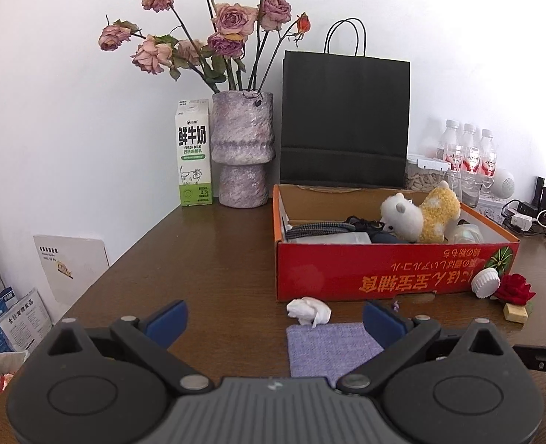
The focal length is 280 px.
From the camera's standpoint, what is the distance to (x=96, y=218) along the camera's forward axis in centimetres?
74.7

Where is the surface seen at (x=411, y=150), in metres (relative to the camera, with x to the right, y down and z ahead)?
(0.340, -0.179, 0.602)

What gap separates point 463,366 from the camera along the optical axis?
5.3cm

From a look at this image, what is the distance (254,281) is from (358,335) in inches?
5.54

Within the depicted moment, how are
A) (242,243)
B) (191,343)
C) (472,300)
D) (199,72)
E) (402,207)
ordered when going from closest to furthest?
(191,343) → (472,300) → (402,207) → (242,243) → (199,72)

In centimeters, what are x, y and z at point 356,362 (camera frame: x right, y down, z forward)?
(6.7, 11.4, 19.5)

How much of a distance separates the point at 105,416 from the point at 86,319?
10.57 inches

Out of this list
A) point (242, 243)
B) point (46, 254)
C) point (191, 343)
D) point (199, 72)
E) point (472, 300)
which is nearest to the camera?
point (191, 343)

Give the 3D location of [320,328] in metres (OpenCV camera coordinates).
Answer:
(0.043, 0.096, 0.235)

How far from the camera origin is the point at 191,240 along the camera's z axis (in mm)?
428

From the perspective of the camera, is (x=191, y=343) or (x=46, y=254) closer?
(x=191, y=343)

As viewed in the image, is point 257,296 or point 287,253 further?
point 257,296

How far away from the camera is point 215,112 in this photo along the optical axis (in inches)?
20.30

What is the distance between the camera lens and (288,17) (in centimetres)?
38.6

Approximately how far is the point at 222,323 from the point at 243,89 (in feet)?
1.465

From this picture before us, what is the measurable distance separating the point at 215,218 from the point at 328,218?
0.212m

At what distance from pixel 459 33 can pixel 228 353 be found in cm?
84.4

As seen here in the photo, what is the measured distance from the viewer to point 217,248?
40.2 cm

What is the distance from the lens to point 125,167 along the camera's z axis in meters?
0.680

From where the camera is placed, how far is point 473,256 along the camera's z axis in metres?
0.258

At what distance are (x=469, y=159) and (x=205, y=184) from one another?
2.073 feet

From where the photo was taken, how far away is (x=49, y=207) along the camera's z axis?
29.62 inches

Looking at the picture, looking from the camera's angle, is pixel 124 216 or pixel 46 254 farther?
pixel 46 254
